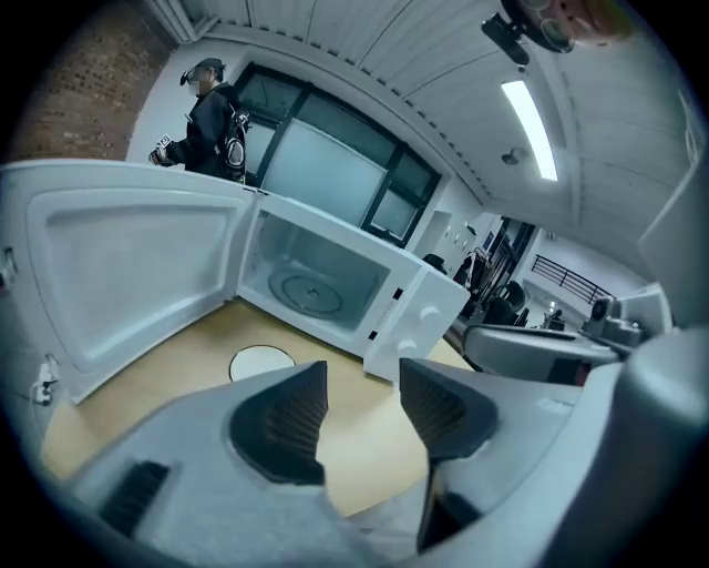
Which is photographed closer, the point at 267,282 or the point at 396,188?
the point at 267,282

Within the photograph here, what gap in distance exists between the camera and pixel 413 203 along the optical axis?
2637 millimetres

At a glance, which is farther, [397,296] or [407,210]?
[407,210]

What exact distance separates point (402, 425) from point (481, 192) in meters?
3.697

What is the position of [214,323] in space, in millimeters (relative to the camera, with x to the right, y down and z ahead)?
(-263, 75, 248)

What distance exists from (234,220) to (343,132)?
255.3 centimetres

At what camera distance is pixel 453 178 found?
2296 mm

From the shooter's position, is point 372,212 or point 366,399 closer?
point 366,399

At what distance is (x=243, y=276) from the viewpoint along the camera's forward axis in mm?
311

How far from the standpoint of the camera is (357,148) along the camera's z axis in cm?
201.6

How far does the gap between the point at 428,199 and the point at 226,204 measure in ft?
10.283

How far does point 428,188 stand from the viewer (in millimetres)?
2558

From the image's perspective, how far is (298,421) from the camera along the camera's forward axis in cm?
6.3

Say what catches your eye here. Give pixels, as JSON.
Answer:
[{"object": "glass turntable", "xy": [315, 292]}, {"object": "cup", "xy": [263, 361]}]

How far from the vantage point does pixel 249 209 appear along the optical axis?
25.8cm

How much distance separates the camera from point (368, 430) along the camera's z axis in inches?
8.64

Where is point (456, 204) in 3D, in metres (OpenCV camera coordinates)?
(1.737, -1.363, 2.536)

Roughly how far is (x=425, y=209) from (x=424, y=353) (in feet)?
9.785
